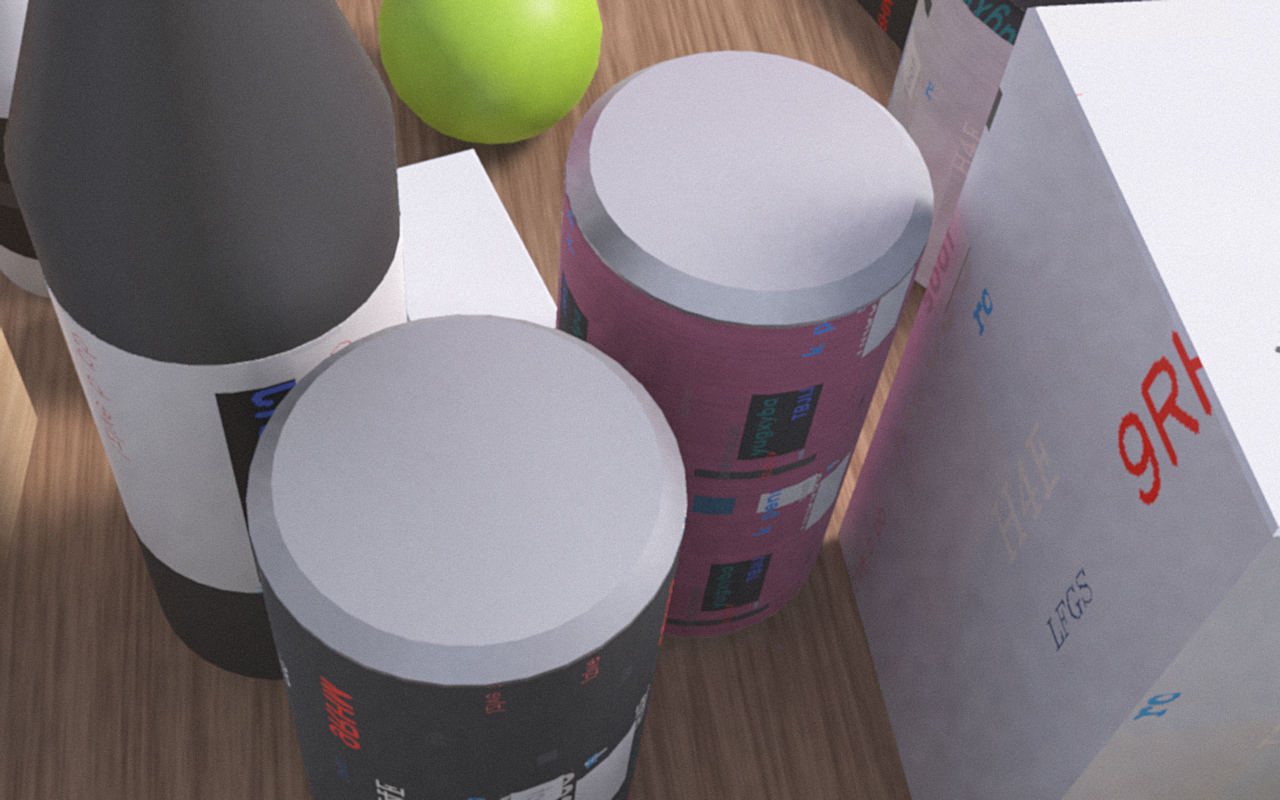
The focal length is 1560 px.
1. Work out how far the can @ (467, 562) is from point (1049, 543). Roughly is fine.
It comes to 96mm.
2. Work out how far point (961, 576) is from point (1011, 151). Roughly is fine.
It comes to 84mm.
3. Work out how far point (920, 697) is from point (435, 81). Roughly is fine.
It comes to 200mm.
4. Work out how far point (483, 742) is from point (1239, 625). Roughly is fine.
It comes to 109mm.
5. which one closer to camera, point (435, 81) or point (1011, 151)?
Point (1011, 151) is nearer the lens.
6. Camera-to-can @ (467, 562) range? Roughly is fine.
223mm or so.
